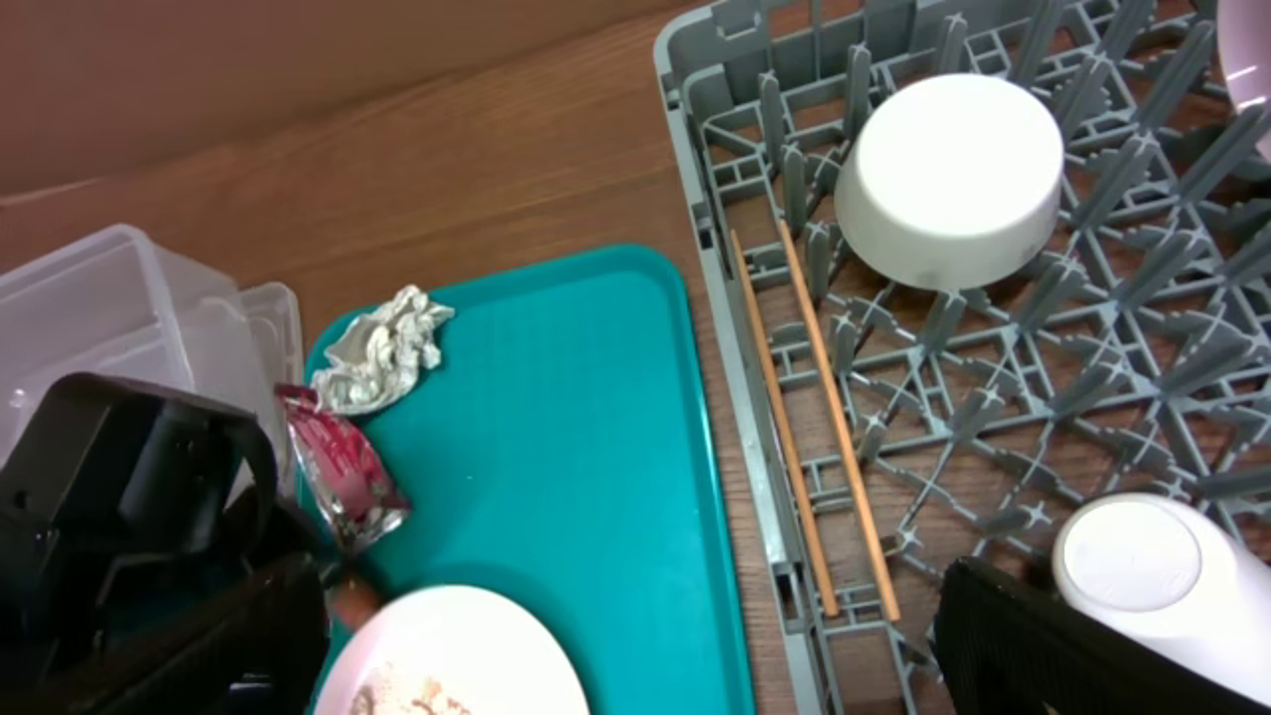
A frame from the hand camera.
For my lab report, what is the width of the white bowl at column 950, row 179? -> around 10.4 centimeters
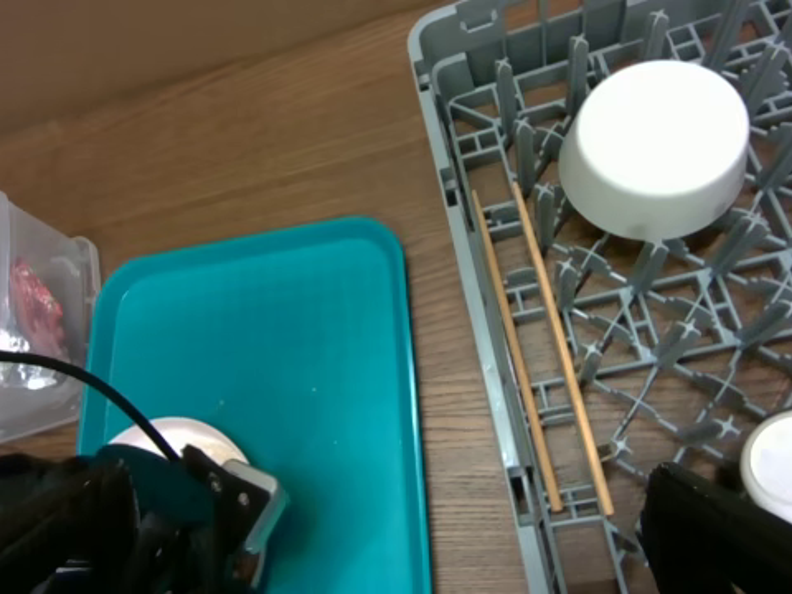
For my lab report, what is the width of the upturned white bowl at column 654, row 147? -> around 10.5 centimeters
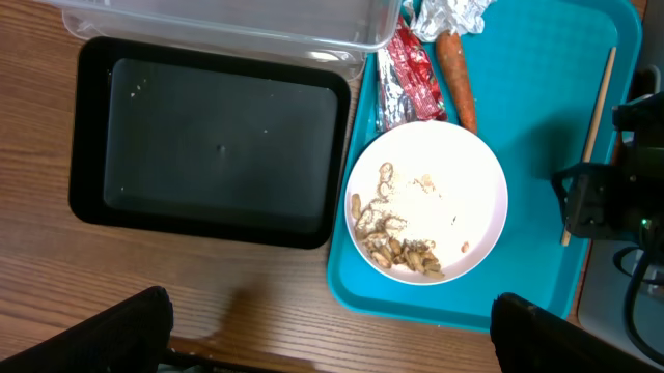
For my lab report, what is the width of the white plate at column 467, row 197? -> around 18.5 centimeters
